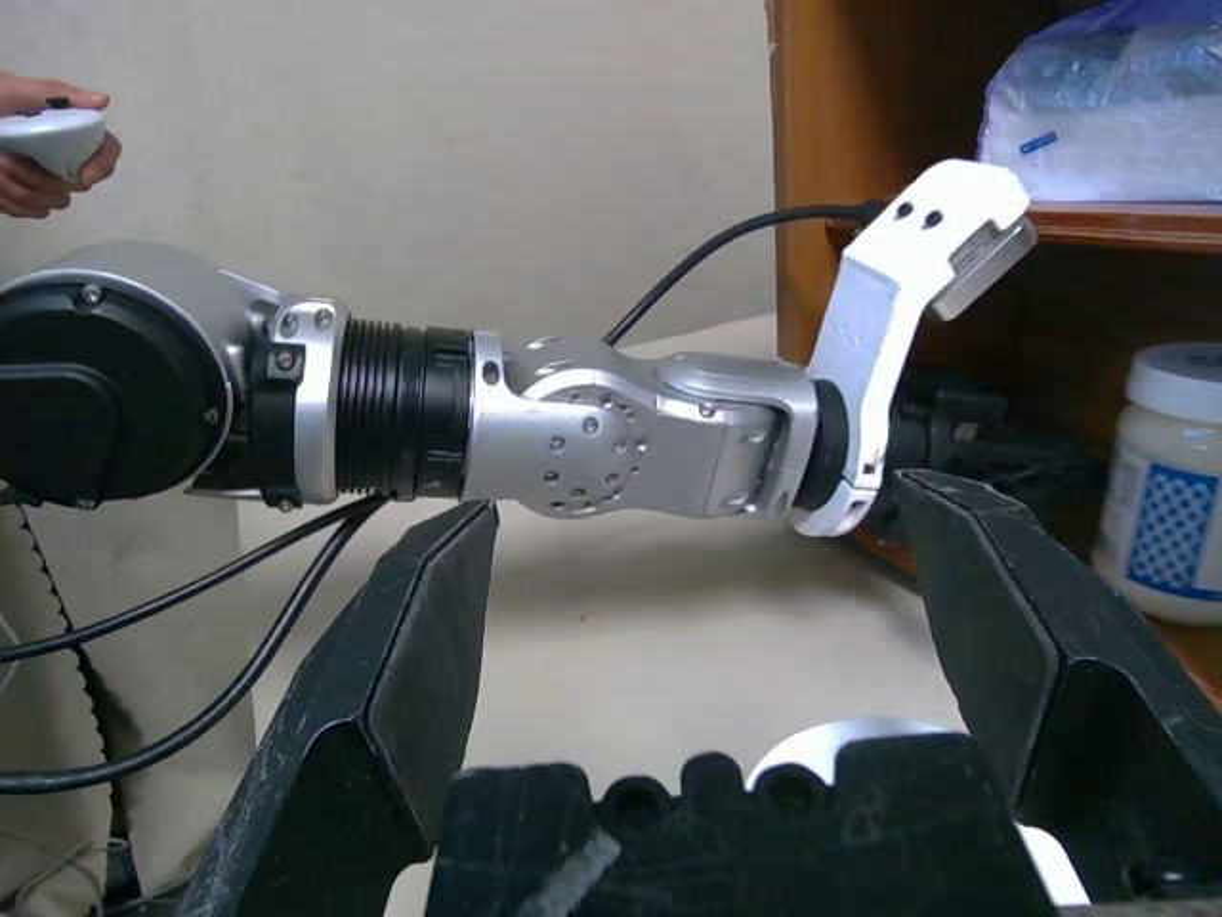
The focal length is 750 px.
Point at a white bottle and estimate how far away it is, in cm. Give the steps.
Location: (1159, 526)
Edge pixels: (1157, 346), (1157, 616)
Size in the image = 616 - 346 = 270 px
Actual size ≈ 8.4 cm
Distance = focal length * actual size / size in the image = 750 * 8.4 / 270 = 23.3 cm
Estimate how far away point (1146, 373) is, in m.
0.219
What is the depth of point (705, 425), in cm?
24.0
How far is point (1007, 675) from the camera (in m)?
0.075
